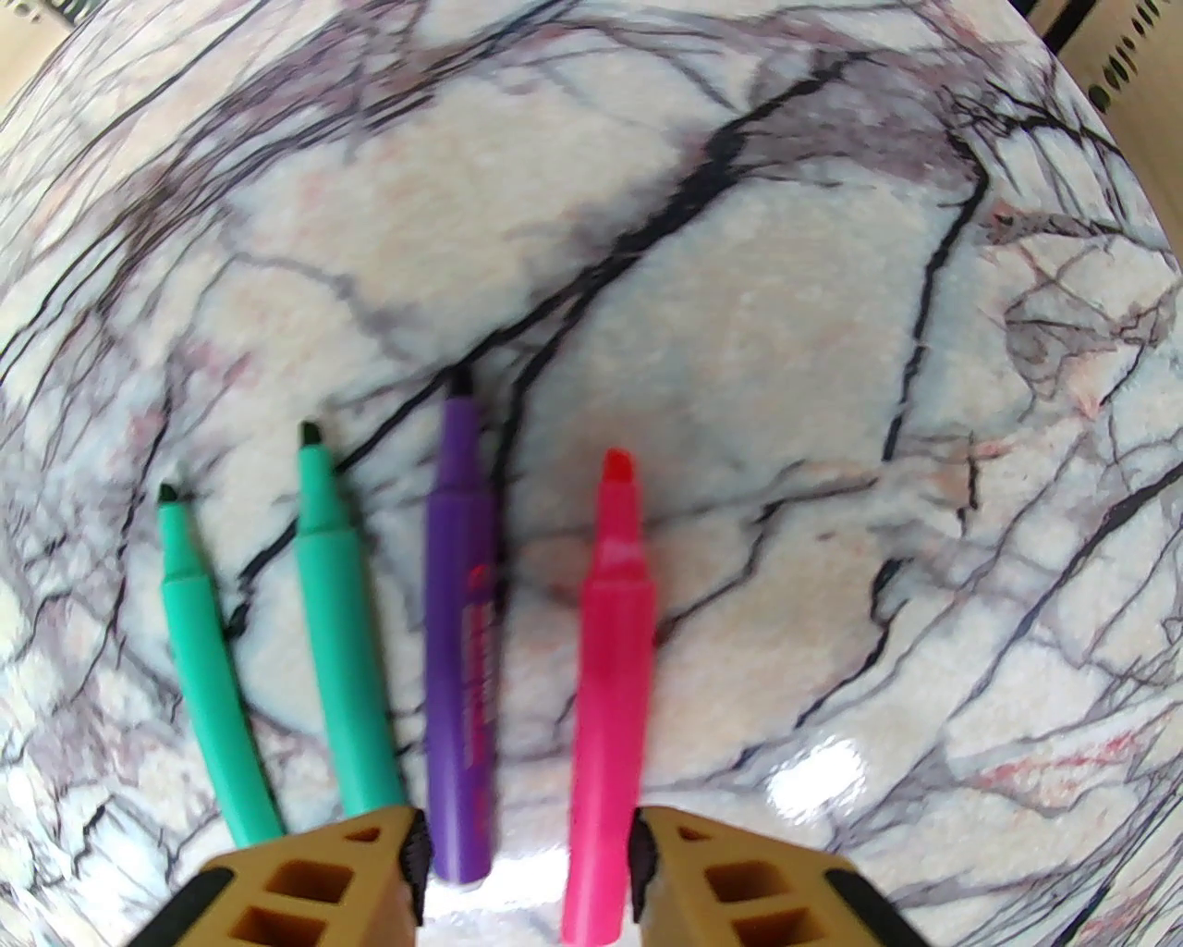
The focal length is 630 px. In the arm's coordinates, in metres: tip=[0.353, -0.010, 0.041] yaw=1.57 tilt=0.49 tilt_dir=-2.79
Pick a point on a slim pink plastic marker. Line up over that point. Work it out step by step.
Slim pink plastic marker: at (617, 590)
Going straight down, the gripper lands at: (571, 719)
Gap right in the picture ≈ 0.009 m
Gap up in the picture ≈ 0.027 m
Picture right, in the arm's axes = (cos(yaw), sin(yaw)) = (cos(1.57), sin(1.57)) = (0.001, 1.000)
Picture up, in the arm's axes = (-sin(yaw), cos(yaw)) = (-1.000, 0.001)
Move = gap right · picture right + gap up · picture up = 0.009 · (0.001, 1.000) + 0.027 · (-1.000, 0.001) = (-0.027, 0.009) m
Goal = tip + move = (0.353, -0.010) + (-0.027, 0.009) = (0.326, -0.001) m
Distance to move = √((-0.027)² + 0.009²) = 0.028 m
Lined up before moving (within 0.02 m)? 0.028 ≥ 0.02, so no
